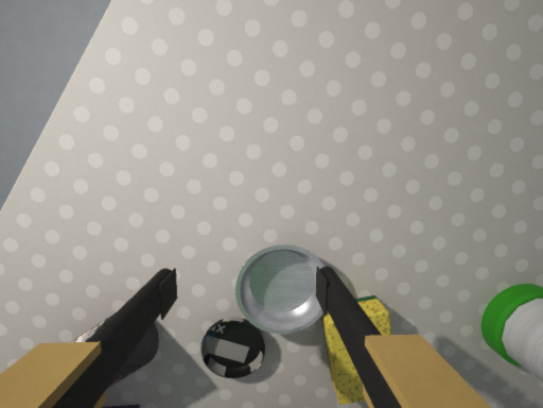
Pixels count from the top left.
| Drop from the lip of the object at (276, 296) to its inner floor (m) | 0.018 |
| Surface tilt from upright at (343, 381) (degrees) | 88 |
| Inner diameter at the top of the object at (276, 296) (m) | 0.085 |
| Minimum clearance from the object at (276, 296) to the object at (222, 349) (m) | 0.009 |
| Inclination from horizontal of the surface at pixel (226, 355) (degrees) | 0 |
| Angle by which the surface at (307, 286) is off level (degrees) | 0 |
